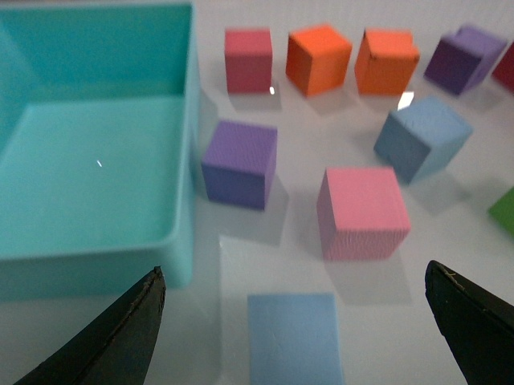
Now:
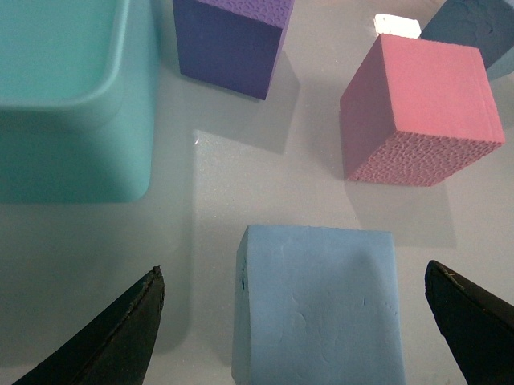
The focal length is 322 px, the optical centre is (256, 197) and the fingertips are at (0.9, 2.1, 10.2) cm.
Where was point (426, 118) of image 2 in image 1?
[357, 219]
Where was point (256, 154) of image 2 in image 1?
[261, 248]
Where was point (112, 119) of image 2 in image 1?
[173, 247]
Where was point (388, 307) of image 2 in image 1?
[332, 339]
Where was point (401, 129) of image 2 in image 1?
[340, 229]
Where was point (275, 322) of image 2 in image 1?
[263, 350]
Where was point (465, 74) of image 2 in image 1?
[383, 186]
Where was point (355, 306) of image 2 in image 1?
[312, 339]
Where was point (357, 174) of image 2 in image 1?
[329, 256]
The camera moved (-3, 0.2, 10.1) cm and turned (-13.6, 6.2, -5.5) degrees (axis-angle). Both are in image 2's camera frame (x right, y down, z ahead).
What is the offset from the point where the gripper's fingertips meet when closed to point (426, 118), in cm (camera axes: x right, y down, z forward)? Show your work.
Same point in image 1: (357, 219)
Lens distortion: small
Without the rotation = (357, 219) rotated by (13.6, -6.2, 5.5) degrees = (322, 150)
Disparity in x = 322 - 426 = -104 px
Pixels from centre = 322 - 256 = 66 px
Depth = (focal length * move right - pixels from centre * move ahead) / disparity = (322 * (-3) - 66 * 10.1) / (-104) = (-966 - 666.6) / (-104) = -1632.6 / (-104) = 15.7 cm
Right of the camera = (x - centre x) * depth / focal length = (426 - 256) * 15.7 / 322 = 8.3 cm
Down from the camera = (y - centre y) * depth / focal length = (118 - 197) * 15.7 / 322 = -3.9 cm
From the fingertips = (right, down, depth) - fingertips = (8.3, -3.9, 15.7) - (0.9, 2.1, 10.2) = (7.4, -6.0, 5.5) cm
Would the fingertips close on that exact spot? no
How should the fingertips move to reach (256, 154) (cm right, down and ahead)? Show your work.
Same point in image 1: (261, 248)
Lens distortion: small
Without the rotation = (261, 248) rotated by (13.6, -6.2, 5.5) degrees = (225, 170)
Disparity in x = 225 - 256 = -31 px
Pixels from centre = 225 - 256 = -31 px
Depth = (focal length * move right - pixels from centre * move ahead) / disparity = (322 * (-3) - (-31) * 10.1) / (-31) = (-966 - (-313.1)) / (-31) = -652.9 / (-31) = 21.1 cm
Right of the camera = (x - centre x) * depth / focal length = (256 - 256) * 21.1 / 322 = 0.0 cm
Down from the camera = (y - centre y) * depth / focal length = (154 - 197) * 21.1 / 322 = -2.8 cm
From the fingertips = (right, down, depth) - fingertips = (0.0, -2.8, 21.1) - (0.9, 2.1, 10.2) = (-0.9, -4.9, 10.9) cm
Would the fingertips close on that exact spot? no
